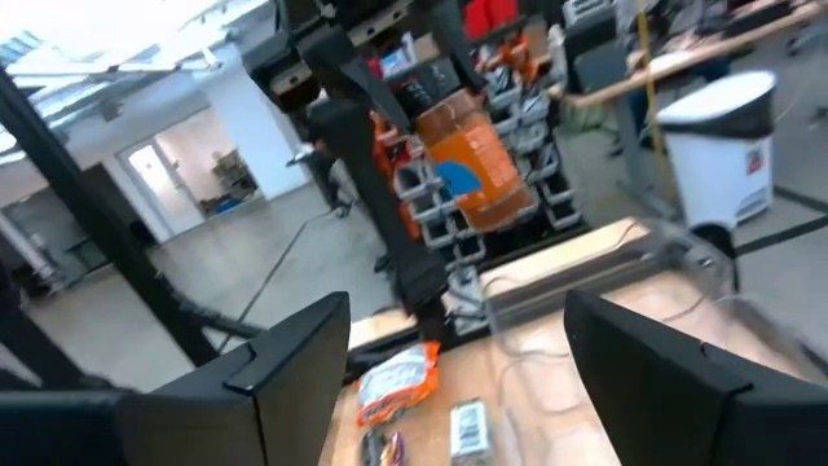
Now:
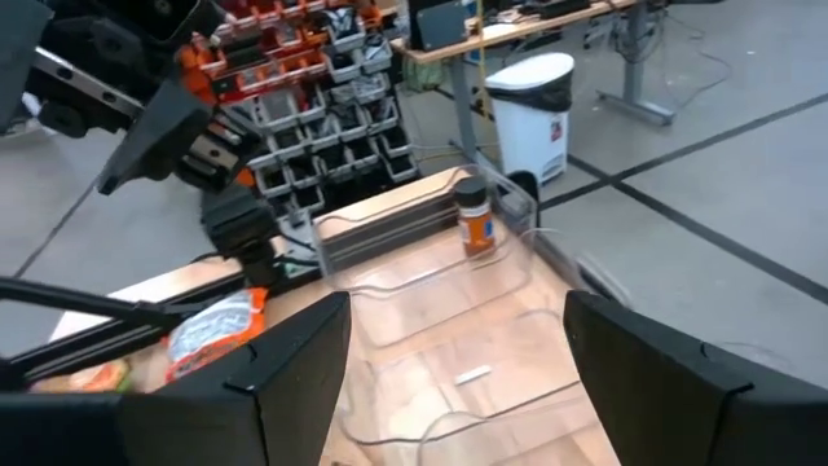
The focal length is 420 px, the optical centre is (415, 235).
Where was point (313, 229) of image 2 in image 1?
[481, 288]
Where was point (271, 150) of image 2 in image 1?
[435, 204]
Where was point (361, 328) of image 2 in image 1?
[533, 394]
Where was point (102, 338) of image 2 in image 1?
hidden
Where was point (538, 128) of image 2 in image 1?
[729, 161]
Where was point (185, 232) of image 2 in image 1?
[362, 280]
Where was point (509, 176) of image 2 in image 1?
[691, 230]
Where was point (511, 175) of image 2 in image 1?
[694, 228]
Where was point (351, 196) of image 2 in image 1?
[511, 244]
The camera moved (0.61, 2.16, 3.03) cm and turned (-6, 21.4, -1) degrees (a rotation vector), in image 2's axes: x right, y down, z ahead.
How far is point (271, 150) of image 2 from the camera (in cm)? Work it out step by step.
Match in image 1: (435, 204)
Lens distortion: small
Without the rotation = (435, 204) rotated by (6, -21.4, 1) degrees = (273, 155)
Disparity in y = 155 - 150 = 5 px, too small to triangulate
Depth: about 215.9 cm
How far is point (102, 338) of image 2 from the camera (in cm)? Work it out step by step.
Match in image 1: hidden, so can't triangulate
Depth: about 60.3 cm
